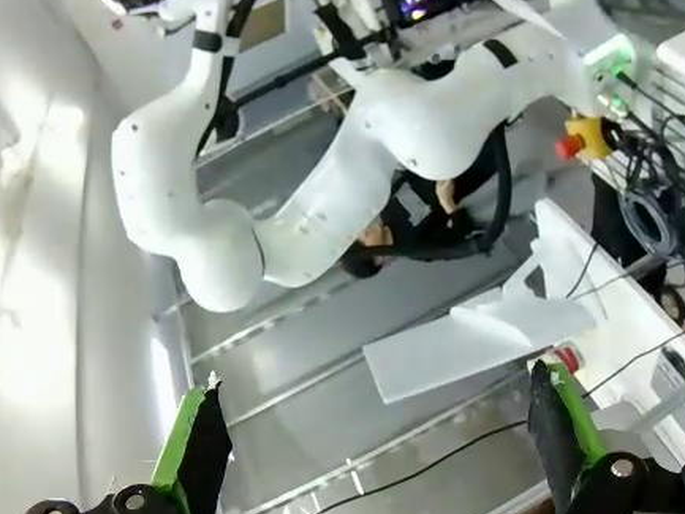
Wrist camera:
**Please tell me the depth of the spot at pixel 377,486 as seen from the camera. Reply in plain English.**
Maybe 3.08 m.

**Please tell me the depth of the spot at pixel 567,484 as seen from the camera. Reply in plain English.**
Maybe 0.11 m.

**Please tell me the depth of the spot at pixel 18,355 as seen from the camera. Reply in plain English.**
Maybe 2.08 m.

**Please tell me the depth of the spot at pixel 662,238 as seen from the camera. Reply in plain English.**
Maybe 0.87 m.

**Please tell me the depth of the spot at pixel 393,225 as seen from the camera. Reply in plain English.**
Maybe 2.48 m.

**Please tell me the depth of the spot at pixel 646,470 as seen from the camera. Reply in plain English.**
Maybe 0.09 m.

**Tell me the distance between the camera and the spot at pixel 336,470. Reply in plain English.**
It's roughly 3.17 m from the lens.

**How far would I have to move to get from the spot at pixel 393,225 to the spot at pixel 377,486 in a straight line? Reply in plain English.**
1.54 m or so.

